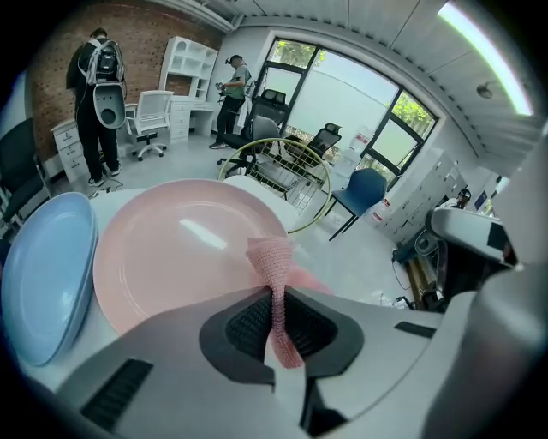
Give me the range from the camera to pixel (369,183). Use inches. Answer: The depth is 47.5 inches.
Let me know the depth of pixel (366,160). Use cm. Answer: Close to 215.1 centimeters.
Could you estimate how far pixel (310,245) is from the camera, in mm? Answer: 1210 millimeters, roughly.
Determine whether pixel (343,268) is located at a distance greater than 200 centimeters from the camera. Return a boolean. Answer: false
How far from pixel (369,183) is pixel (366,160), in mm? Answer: Straight line: 1484 millimeters.
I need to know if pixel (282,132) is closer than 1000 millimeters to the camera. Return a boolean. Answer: false
